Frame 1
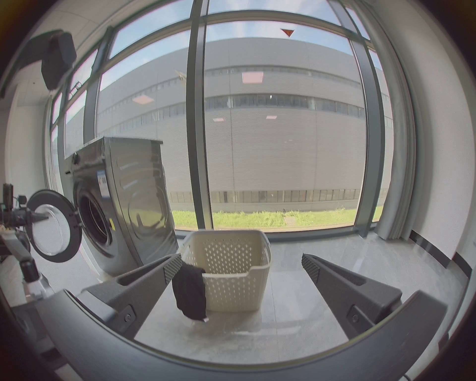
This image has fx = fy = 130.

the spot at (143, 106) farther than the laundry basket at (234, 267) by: 158 millimeters.
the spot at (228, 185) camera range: 967 millimeters.
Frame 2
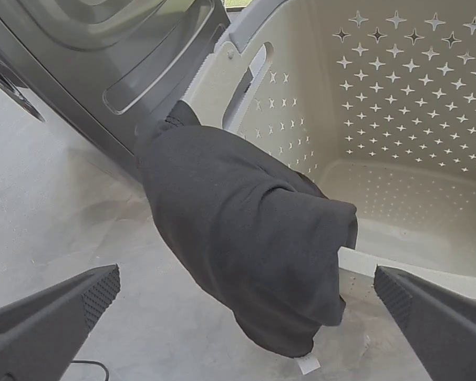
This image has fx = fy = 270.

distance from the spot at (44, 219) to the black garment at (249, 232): 849 millimeters.
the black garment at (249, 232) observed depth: 124 millimeters.
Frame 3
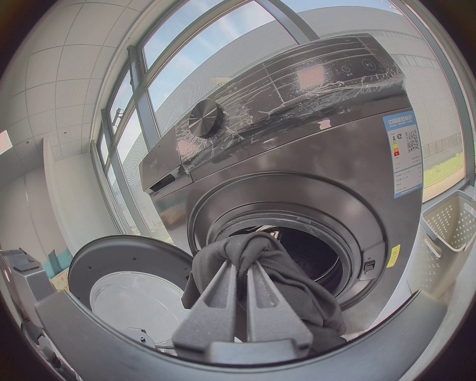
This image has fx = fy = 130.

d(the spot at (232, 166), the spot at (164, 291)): 349 millimeters.
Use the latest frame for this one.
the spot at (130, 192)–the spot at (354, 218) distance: 2752 millimeters.
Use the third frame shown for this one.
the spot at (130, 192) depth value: 1908 millimeters.
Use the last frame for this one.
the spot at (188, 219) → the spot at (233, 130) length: 227 millimeters.
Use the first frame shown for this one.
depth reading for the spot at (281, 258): 843 millimeters.
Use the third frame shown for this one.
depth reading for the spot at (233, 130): 166 millimeters.
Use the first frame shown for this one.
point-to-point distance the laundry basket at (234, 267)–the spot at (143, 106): 1433 millimeters.
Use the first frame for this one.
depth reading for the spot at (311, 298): 503 millimeters.
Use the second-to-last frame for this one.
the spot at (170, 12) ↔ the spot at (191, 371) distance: 602 millimeters.
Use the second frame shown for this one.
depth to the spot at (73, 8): 263 millimeters.
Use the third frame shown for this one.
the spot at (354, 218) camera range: 147 millimeters.
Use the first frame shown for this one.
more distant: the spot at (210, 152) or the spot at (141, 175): The spot at (210, 152).
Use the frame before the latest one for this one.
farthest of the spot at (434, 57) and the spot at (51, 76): The spot at (51, 76).
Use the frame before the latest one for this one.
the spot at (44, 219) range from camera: 733 millimeters.
